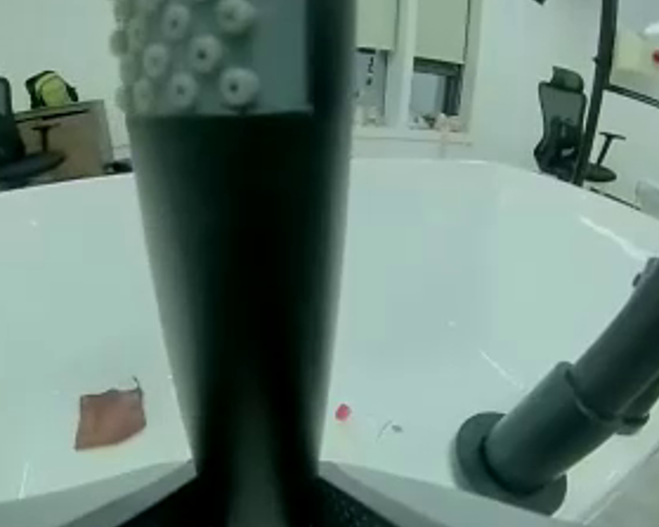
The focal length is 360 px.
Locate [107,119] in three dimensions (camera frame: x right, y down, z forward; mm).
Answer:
(-1794, -1242, 2531)

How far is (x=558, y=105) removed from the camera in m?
2.470

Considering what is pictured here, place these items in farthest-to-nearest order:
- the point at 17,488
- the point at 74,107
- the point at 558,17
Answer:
the point at 558,17 > the point at 74,107 > the point at 17,488

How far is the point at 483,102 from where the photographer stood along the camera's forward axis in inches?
135.34

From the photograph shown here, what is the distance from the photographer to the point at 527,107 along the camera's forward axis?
11.680 ft

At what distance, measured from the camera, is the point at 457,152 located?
360.0 centimetres

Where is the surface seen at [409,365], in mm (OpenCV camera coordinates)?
(202, 247, 864)

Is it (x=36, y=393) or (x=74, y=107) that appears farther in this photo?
(x=74, y=107)

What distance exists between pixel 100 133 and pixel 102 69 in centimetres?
71.2

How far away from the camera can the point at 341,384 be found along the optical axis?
2.622 feet

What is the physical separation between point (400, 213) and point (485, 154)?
333.3cm

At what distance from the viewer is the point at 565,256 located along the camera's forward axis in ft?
2.534

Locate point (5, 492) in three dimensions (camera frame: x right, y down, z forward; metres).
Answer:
(-0.583, 0.421, 0.416)

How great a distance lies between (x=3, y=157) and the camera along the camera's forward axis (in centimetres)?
164.9

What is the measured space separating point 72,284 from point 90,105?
7.423 feet

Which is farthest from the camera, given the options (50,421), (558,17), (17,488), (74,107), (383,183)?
(558,17)

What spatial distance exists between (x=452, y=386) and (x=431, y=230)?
384 millimetres

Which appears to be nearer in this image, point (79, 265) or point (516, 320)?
point (79, 265)

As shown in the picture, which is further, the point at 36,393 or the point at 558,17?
the point at 558,17

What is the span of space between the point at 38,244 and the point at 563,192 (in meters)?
1.150

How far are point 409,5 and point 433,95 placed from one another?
92.3cm

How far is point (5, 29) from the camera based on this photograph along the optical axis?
1988 mm

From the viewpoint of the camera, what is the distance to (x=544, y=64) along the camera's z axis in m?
3.393
